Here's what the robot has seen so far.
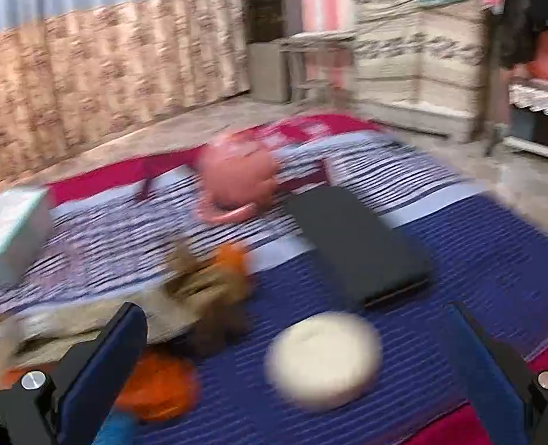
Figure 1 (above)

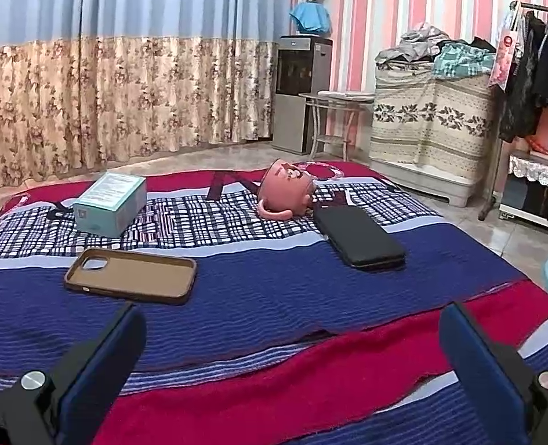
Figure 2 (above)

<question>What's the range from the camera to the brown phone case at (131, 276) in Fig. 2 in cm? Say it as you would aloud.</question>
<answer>Thirty-eight centimetres</answer>
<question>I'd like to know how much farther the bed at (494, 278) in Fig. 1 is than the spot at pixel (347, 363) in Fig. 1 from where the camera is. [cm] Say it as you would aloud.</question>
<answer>Six centimetres</answer>
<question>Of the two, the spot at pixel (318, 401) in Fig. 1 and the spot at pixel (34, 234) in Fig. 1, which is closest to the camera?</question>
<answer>The spot at pixel (318, 401) in Fig. 1</answer>
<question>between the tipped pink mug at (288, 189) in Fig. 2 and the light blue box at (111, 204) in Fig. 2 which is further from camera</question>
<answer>The tipped pink mug</answer>
